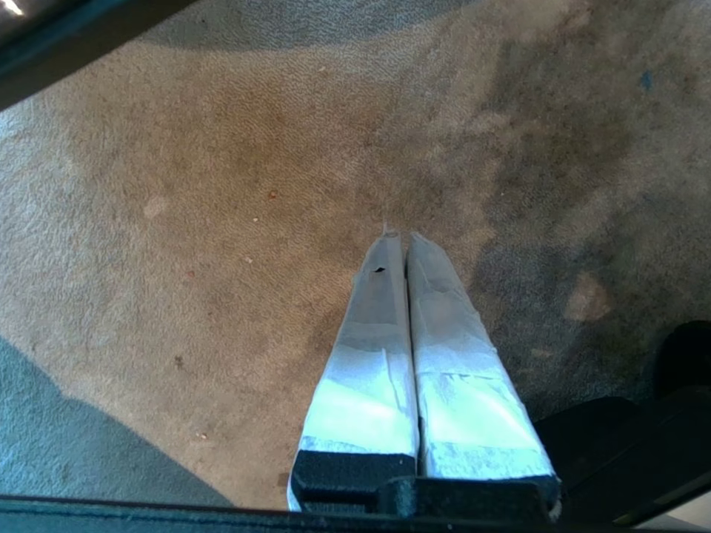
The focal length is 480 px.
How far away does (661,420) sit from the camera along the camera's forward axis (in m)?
0.310

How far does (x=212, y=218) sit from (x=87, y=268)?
0.477 feet

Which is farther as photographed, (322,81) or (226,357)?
(226,357)

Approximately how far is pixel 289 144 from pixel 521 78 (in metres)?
0.222

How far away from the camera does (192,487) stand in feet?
1.811

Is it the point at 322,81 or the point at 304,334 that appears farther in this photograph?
the point at 304,334

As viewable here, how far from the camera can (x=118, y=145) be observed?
0.464 metres

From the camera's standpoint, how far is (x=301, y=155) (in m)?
0.460

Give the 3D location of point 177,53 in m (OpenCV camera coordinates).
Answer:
(-0.164, -0.196, 0.443)

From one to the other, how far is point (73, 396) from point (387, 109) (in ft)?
1.510

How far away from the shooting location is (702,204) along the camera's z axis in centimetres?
45.7

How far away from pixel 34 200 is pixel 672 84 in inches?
24.47

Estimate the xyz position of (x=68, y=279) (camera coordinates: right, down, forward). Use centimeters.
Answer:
(-30.0, 1.4, 49.8)

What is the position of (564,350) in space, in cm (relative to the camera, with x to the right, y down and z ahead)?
(21.9, 8.9, 49.8)

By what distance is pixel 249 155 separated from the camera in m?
0.462

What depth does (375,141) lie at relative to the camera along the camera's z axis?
0.455 metres

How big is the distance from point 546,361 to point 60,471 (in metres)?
0.568

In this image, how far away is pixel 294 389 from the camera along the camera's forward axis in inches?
20.38

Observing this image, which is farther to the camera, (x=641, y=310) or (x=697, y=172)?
(x=641, y=310)

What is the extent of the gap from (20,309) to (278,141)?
0.333 meters

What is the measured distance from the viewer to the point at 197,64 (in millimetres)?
445
